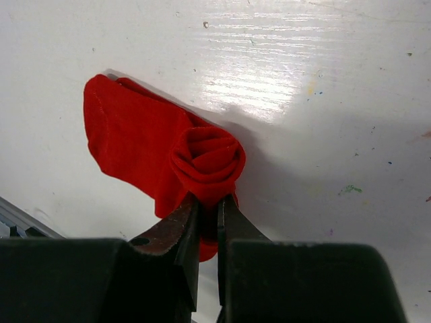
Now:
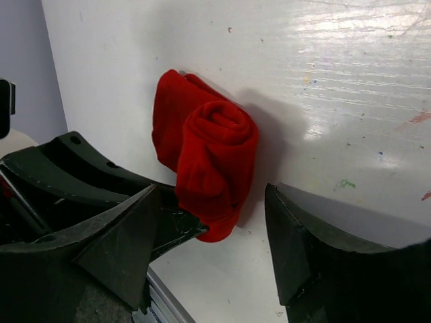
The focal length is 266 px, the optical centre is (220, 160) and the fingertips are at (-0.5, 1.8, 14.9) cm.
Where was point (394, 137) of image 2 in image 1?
[405, 149]
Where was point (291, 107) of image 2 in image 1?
[291, 117]
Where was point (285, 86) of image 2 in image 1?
[284, 95]
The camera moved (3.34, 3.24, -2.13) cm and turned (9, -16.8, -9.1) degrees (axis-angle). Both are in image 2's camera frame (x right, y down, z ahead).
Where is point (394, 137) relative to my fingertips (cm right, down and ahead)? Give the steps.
Same point in image 1: (405, 149)
Lens distortion: small
With the camera's turn undone = (405, 149) rotated by (-9, 16.8, 9.1) degrees = (556, 242)
Shift in x = 556 − 394 = 162 px
Pixels from centre = 556 − 220 = 336 px
Depth = (focal length × move right − pixels from centre × move ahead) / shift = (266 × 3.34 − 336 × (-2.13)) / 162 = (888.44 − (-715.68)) / 162 = 1604.12 / 162 = 9.9 cm
Right of the camera = (x − centre x) × depth / focal length = (394 − 220) × 9.9 / 266 = 6.5 cm
Down from the camera = (y − centre y) × depth / focal length = (137 − 160) × 9.9 / 266 = -0.9 cm
From the fingertips = (right, down, depth) − fingertips = (6.5, -0.9, 9.9) − (-0.5, 1.8, 14.9) = (7.0, -2.7, -5.0) cm
Would closing now pinch that exact spot? no
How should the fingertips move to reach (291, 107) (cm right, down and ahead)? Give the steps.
Same point in image 1: (291, 117)
Lens distortion: small
With the camera's turn undone = (291, 117) rotated by (-9, 16.8, 9.1) degrees = (387, 176)
Shift in x = 387 − 291 = 96 px
Pixels from centre = 387 − 220 = 167 px
Depth = (focal length × move right − pixels from centre × move ahead) / shift = (266 × 3.34 − 167 × (-2.13)) / 96 = (888.44 − (-355.71)) / 96 = 1244.15 / 96 = 13.0 cm
Right of the camera = (x − centre x) × depth / focal length = (291 − 220) × 13.0 / 266 = 3.5 cm
Down from the camera = (y − centre y) × depth / focal length = (107 − 160) × 13.0 / 266 = -2.6 cm
From the fingertips = (right, down, depth) − fingertips = (3.5, -2.6, 13.0) − (-0.5, 1.8, 14.9) = (4.0, -4.4, -1.9) cm
Would closing now pinch that exact spot? no
